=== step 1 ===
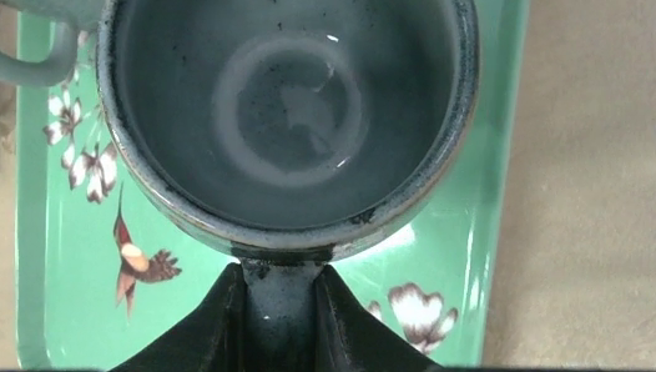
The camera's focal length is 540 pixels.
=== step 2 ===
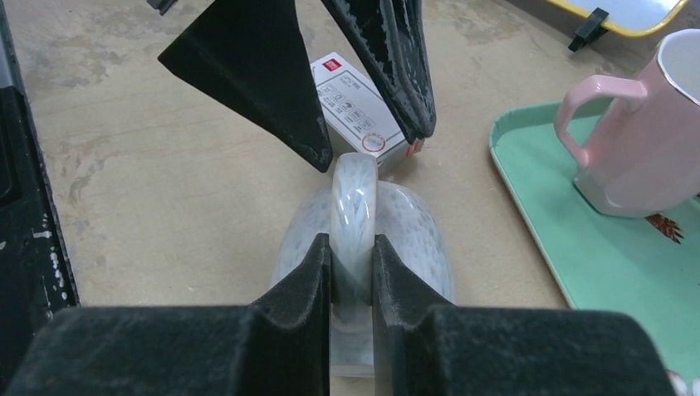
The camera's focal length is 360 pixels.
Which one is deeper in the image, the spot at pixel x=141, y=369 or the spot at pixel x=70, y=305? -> The spot at pixel x=70, y=305
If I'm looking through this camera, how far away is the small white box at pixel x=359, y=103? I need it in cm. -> 28 cm
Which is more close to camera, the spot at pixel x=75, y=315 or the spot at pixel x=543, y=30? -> The spot at pixel x=75, y=315
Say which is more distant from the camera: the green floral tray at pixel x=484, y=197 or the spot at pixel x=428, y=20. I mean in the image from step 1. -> The green floral tray at pixel x=484, y=197
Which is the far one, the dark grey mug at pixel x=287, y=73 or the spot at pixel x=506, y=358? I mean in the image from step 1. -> The spot at pixel x=506, y=358
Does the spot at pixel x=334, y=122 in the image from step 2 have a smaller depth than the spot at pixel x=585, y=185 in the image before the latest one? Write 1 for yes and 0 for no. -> 0
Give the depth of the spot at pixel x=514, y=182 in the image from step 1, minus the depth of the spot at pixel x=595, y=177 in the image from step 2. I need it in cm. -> -4 cm
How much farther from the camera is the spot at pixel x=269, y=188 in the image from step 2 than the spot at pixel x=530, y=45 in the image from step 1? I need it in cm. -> 7 cm
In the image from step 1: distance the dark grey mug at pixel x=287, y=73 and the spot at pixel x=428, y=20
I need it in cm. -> 3 cm
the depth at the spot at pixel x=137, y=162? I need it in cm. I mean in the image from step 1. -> 10 cm
